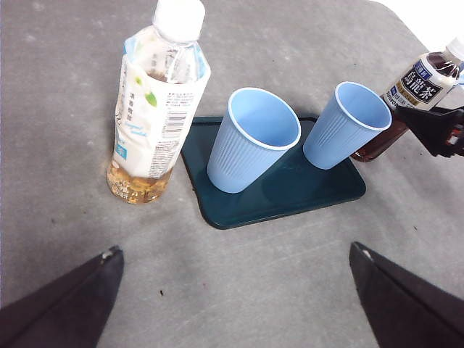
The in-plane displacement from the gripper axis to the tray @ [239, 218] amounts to 0.1 in to the right and 4.5 in down.
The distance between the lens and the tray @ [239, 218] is 15.3 in.
